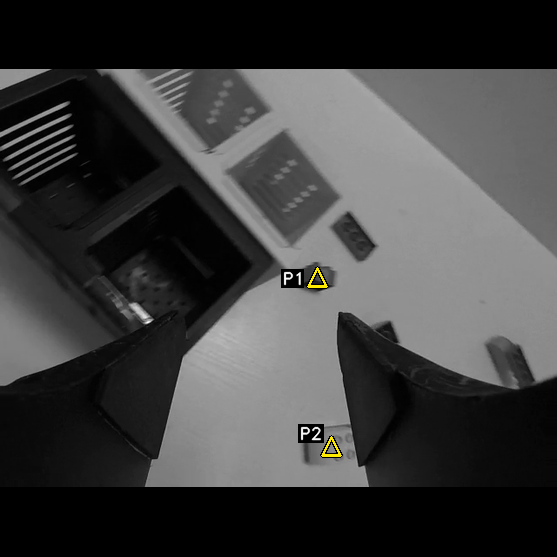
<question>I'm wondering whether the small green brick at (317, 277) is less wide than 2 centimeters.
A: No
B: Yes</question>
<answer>A</answer>
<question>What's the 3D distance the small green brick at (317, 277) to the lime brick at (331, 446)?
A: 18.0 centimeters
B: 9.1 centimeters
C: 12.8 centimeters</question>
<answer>A</answer>
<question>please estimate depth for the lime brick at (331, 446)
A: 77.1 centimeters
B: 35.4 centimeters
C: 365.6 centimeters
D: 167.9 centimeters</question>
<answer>B</answer>
